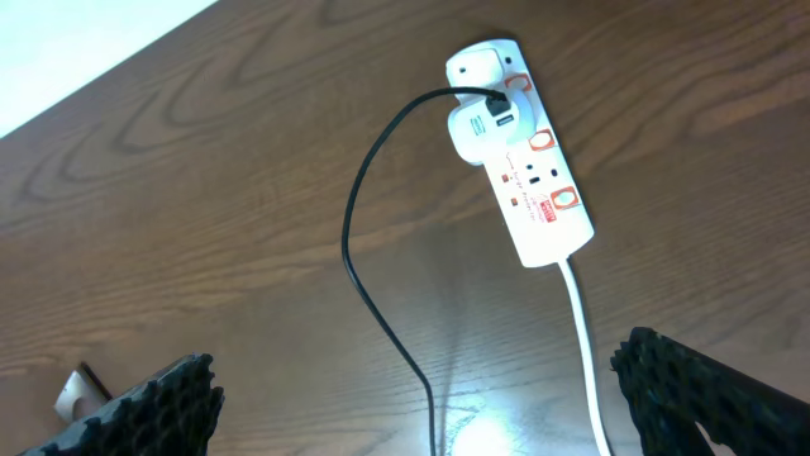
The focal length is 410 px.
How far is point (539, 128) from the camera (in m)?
0.358
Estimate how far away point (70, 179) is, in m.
0.572
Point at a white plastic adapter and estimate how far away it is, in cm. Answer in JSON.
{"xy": [513, 146], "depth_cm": 33.8}
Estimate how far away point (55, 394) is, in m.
0.573
